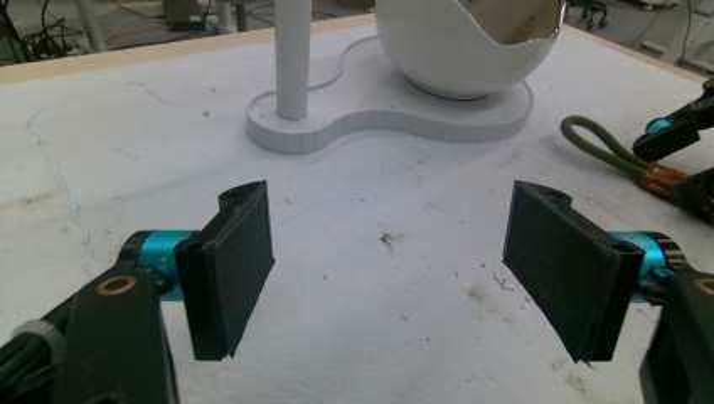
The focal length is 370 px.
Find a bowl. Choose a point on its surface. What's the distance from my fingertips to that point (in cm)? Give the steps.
Where the fingertips would meet: pixel (388, 226), depth ≈ 11.4 cm
Bowl: pixel (465, 46), depth ≈ 23.3 cm
Ahead = object depth − fingertip depth = 23.3 − 11.4 = 11.9 cm
Right of the fingertips ≈ 6.0 cm
Down from the fingertips ≈ -10.7 cm
Total distance = √(ahead² + right² + down²) = √(11.9² + 6.0² + (-10.7)²) = 17.1 cm
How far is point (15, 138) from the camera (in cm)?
21.0
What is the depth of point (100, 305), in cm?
6.3
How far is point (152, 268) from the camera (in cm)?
8.0
